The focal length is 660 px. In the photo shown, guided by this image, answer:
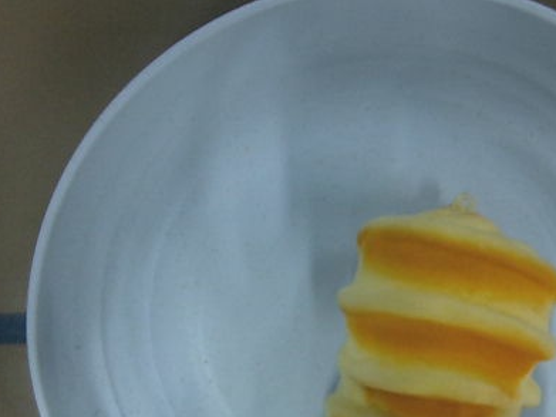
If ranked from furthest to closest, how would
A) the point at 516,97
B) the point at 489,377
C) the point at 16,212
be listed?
the point at 16,212, the point at 516,97, the point at 489,377

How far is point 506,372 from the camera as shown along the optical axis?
160mm

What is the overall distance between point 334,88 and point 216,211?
0.051 meters

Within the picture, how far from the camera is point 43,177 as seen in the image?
0.211 m

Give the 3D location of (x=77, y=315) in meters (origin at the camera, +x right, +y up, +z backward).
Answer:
(-0.058, -0.031, -0.197)

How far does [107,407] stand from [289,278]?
0.224ft

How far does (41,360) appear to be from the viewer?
0.625 feet

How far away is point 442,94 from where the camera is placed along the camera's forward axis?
193mm

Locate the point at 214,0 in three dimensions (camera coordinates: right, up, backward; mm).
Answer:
(-18, 60, -198)

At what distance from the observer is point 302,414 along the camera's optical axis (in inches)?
8.40

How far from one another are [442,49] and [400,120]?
2.3 cm

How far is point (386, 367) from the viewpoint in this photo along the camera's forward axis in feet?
0.530

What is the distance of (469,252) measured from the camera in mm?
160

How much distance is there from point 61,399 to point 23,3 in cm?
11.6

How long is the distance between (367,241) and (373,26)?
59mm

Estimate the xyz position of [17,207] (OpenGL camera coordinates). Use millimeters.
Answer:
(-80, 0, -213)

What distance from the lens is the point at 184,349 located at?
21.1 cm

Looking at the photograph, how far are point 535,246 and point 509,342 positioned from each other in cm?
5.0

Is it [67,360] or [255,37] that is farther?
[67,360]

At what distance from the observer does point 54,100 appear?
207 mm

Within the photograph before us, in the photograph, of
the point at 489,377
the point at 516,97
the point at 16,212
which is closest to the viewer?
the point at 489,377

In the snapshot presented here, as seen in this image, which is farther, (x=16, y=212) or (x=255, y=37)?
(x=16, y=212)

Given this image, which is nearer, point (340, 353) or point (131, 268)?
point (340, 353)
